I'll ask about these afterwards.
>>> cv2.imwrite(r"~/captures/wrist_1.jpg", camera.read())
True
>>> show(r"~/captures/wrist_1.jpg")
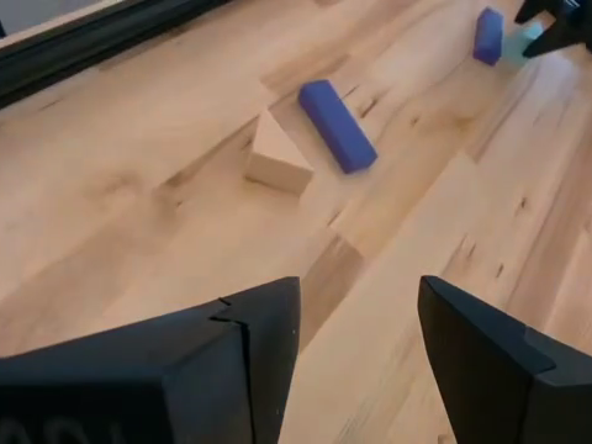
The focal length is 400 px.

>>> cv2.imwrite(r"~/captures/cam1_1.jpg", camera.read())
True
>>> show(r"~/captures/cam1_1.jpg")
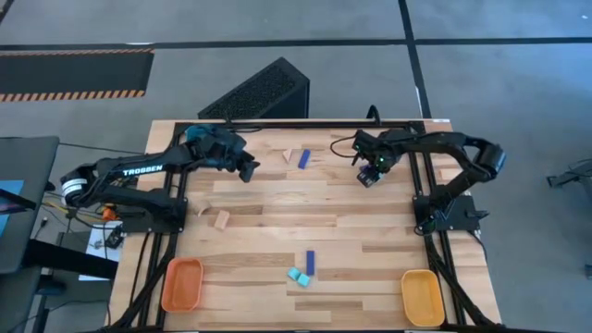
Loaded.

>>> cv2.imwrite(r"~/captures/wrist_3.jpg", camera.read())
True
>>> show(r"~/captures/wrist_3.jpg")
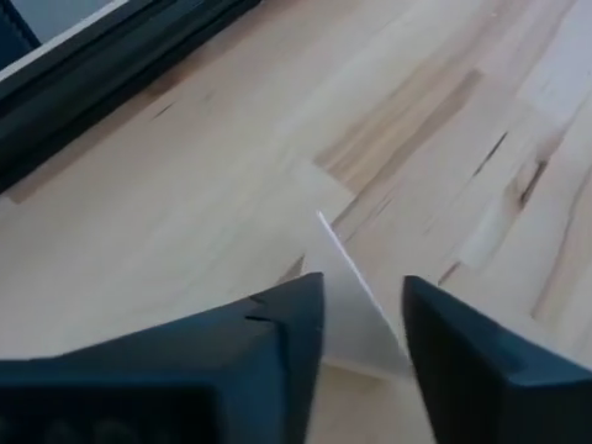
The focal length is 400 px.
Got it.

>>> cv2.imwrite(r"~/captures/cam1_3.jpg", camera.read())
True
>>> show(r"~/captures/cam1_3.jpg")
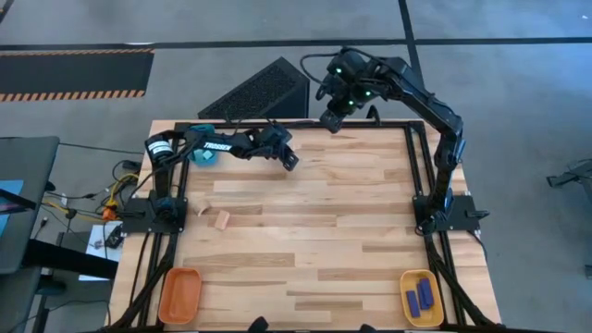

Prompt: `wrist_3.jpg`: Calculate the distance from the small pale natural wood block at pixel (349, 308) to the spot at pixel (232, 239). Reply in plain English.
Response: Straight line: 47 millimetres.

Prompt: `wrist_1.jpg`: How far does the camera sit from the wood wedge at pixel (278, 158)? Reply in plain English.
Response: It's roughly 251 millimetres from the lens.

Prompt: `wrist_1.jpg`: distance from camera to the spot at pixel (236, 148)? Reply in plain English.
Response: Estimated at 280 millimetres.

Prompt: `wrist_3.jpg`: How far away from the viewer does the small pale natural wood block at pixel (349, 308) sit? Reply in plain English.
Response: Its depth is about 134 millimetres.

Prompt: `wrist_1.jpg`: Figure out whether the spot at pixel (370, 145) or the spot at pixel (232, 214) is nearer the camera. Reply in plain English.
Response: The spot at pixel (232, 214).

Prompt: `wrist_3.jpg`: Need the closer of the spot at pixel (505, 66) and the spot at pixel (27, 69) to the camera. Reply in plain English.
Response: The spot at pixel (27, 69).

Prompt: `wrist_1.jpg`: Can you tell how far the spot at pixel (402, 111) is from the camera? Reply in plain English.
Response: 343 millimetres from the camera.

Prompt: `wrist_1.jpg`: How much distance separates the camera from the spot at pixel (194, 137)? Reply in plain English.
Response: Close to 276 millimetres.

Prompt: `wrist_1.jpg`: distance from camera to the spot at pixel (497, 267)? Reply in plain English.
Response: About 297 millimetres from the camera.

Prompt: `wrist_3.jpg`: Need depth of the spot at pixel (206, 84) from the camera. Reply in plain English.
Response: Its depth is about 163 millimetres.

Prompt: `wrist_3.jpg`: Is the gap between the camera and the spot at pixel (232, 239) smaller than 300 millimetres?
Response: yes

